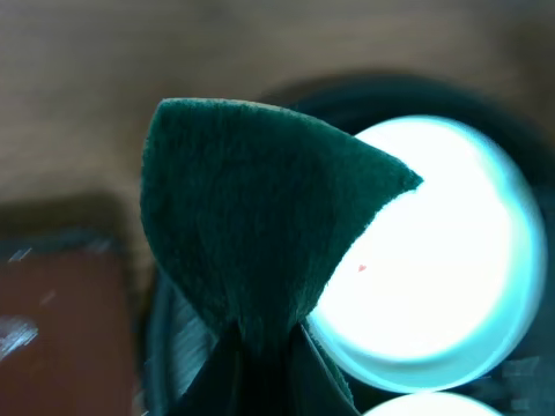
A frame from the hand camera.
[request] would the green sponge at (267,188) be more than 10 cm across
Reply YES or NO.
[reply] NO.
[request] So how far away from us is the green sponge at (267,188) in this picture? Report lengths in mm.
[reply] Somewhere near 88 mm.
